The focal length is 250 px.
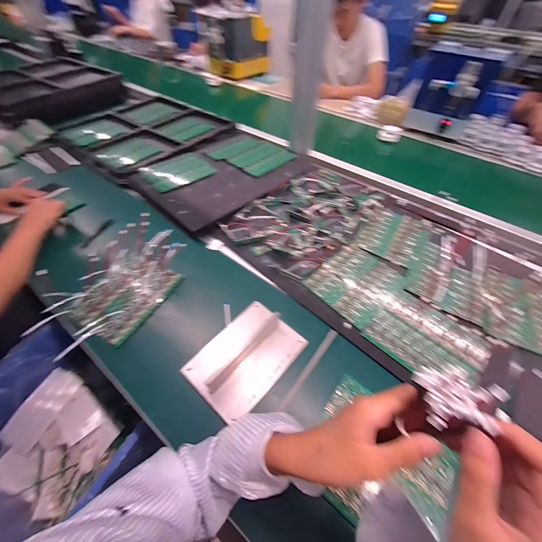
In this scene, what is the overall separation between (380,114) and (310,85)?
1.730ft

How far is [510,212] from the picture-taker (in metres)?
1.059

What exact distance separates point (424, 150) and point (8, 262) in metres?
1.388

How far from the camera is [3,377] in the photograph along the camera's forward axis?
604 mm

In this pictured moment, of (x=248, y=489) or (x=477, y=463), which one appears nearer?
(x=477, y=463)

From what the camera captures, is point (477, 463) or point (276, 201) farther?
point (276, 201)

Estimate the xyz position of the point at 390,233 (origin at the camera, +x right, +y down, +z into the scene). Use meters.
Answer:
(0.321, -0.100, 0.679)

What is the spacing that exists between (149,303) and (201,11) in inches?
57.87

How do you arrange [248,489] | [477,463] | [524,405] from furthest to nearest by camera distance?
[524,405] > [248,489] > [477,463]

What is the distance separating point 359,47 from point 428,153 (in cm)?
71.4

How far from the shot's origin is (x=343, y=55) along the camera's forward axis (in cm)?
130.7

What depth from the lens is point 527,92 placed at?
1.039 meters

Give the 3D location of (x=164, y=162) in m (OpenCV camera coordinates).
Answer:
(-0.344, -0.349, 0.816)

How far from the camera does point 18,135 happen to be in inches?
36.34

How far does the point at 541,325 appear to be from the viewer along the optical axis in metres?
0.512

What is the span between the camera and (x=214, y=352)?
48.7 centimetres

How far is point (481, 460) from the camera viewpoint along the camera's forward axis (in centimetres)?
16.6

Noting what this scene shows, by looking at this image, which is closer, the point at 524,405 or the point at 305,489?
the point at 305,489

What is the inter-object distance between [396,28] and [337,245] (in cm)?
235.4

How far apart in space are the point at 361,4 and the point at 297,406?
1.654 metres

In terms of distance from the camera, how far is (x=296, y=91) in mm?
763

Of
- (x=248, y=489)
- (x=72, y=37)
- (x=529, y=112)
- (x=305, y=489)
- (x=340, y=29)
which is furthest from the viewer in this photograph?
(x=72, y=37)

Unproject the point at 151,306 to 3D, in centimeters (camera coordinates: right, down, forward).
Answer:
(-26.2, 7.7, 55.1)
